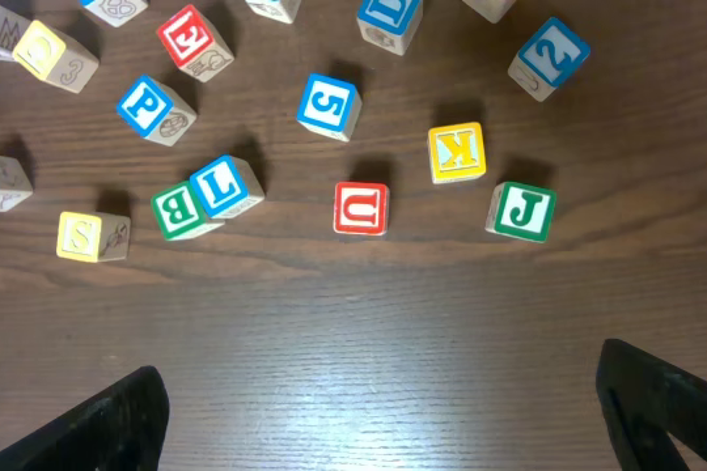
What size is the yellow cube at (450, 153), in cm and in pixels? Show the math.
True size ≈ 3.1 cm
Opposite edges: (429, 156), (484, 149)
Apparent size = √((484 - 429)² + (156 - 149)²) = 55 px
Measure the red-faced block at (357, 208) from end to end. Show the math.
True size ≈ 3.2 cm
Opposite edges: (334, 207), (388, 210)
Apparent size = √((388 - 334)² + (210 - 207)²) = 54 px
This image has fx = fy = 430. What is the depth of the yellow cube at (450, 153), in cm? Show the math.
Depth = focal length · true size / apparent size = 430 · 3.1 / 55 = 24.2 cm
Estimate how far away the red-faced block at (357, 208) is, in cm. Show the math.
Depth = focal length · true size / apparent size = 430 · 3.2 / 54 = 25.5 cm
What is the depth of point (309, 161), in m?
0.286
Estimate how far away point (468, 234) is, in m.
0.275
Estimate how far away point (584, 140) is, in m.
0.264
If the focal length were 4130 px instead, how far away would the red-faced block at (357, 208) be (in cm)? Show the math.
Depth = focal length · true size / apparent size = 4130 · 3.2 / 54 = 244.7 cm
